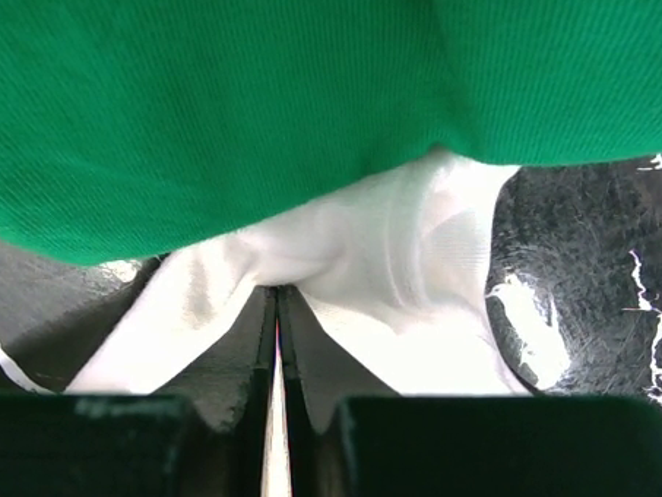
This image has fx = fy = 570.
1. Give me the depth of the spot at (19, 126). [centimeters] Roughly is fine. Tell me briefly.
Along the camera's viewing axis, the spot at (19, 126) is 7cm out.
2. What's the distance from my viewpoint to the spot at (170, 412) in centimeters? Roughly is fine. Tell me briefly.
The spot at (170, 412) sits 3cm from the camera.
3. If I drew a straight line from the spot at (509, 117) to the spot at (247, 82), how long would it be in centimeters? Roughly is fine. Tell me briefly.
The distance separating the spot at (509, 117) and the spot at (247, 82) is roughly 4cm.
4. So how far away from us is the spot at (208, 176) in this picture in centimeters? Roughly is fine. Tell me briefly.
Seen from the camera, the spot at (208, 176) lies at a depth of 9cm.
